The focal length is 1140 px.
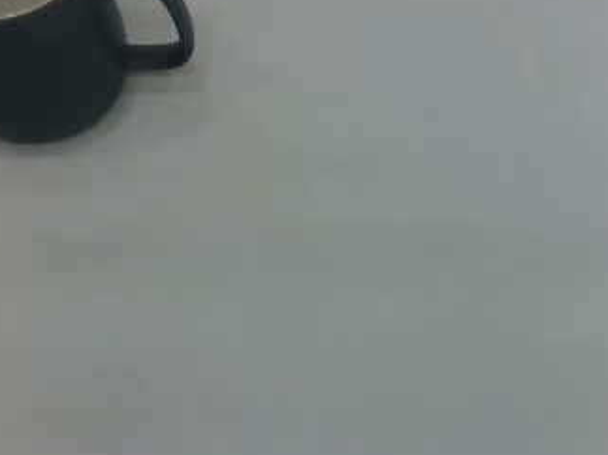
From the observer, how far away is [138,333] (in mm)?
532

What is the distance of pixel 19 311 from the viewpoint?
539 millimetres

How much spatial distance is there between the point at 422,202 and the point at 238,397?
0.138m

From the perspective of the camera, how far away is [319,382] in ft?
1.693

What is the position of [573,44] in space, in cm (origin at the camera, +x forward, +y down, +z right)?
(62.2, -9.9, 14.5)

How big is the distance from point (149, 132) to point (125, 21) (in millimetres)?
77

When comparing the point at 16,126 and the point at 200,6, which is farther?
the point at 200,6

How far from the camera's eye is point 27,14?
517 millimetres

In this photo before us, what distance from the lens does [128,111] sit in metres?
0.601

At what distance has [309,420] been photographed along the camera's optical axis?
0.506 metres

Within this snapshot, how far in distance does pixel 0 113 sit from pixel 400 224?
7.84 inches

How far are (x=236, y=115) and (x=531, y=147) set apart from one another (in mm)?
153

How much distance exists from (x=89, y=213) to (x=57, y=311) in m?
0.055

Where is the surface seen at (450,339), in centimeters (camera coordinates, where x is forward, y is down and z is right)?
(52.7, 5.2, 6.8)

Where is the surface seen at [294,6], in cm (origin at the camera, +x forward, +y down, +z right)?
(64.0, -12.1, -0.5)

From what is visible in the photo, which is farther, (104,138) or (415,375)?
(104,138)

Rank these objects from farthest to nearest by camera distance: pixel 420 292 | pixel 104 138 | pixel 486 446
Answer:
pixel 104 138, pixel 420 292, pixel 486 446

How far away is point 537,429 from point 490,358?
4.0cm

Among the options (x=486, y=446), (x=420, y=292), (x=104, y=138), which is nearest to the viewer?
(x=486, y=446)

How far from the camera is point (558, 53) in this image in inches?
24.35

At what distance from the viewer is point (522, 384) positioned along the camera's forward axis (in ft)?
1.684

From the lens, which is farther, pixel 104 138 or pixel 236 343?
pixel 104 138

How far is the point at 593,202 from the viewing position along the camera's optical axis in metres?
0.567
